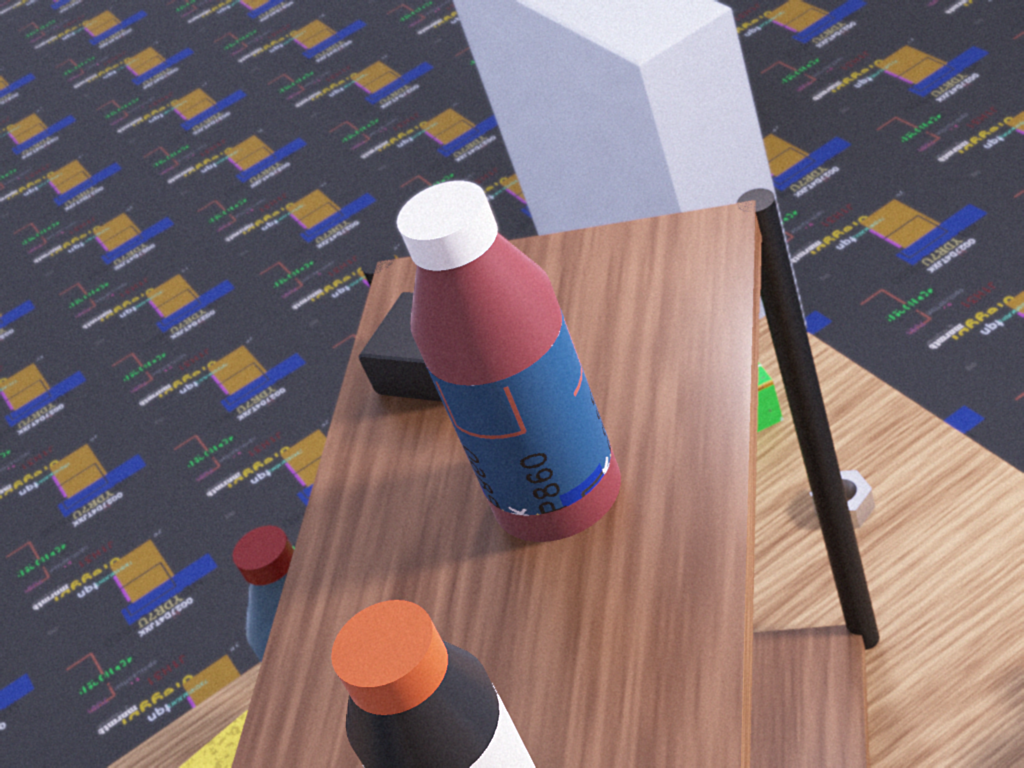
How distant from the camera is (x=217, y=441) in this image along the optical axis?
2569 mm

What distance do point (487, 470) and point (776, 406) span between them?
499 mm

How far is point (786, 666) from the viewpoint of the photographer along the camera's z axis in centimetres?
88.9

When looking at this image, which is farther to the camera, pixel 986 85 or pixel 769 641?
pixel 986 85

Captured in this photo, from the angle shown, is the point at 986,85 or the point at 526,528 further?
the point at 986,85

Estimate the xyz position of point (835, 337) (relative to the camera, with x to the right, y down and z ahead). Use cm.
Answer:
(46.8, -6.7, 231.6)

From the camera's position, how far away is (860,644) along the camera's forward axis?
88.5cm

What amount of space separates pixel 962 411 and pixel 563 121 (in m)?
0.685

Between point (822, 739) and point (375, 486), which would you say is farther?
point (822, 739)

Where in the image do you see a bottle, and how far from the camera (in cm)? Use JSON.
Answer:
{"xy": [419, 696], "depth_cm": 44.2}

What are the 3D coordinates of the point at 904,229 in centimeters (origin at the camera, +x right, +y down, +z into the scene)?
(59.9, -23.6, 244.4)

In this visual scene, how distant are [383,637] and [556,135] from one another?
76.52 inches

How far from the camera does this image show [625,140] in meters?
2.130

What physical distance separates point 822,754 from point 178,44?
3141mm

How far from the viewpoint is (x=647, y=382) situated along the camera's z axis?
63.8 centimetres

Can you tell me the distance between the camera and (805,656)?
2.919 feet

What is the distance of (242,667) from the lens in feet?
7.188

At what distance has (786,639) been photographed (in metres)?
0.902
